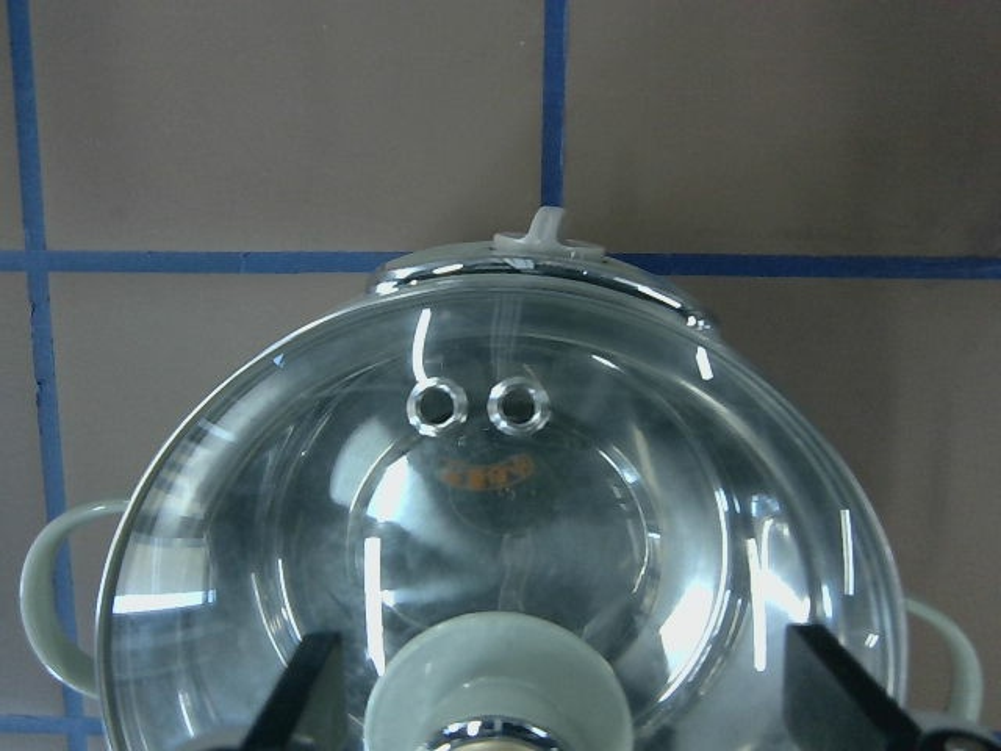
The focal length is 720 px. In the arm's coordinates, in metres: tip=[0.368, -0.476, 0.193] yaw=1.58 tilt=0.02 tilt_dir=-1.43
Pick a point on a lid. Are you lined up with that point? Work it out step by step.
Lid: at (516, 484)
Spot straight below the gripper: (545, 518)
Gap right in the image ≈ -0.010 m
Gap up in the image ≈ 0.013 m
Image right, in the arm's axes = (cos(yaw), sin(yaw)) = (cos(1.58), sin(1.58)) = (-0.009, 1.000)
Image up, in the arm's axes = (-sin(yaw), cos(yaw)) = (-1.000, -0.009)
Move = gap right × image right + gap up × image up = -0.010 × (-0.009, 1.000) + 0.013 × (-1.000, -0.009) = (-0.013, -0.010) m
Goal = tip + move = (0.368, -0.476) + (-0.013, -0.010) = (0.355, -0.486) m
Distance to move = √((-0.013)² + (-0.010)²) = 0.016 m
Lined up (within 0.02 m)? 0.016 < 0.02, so yes
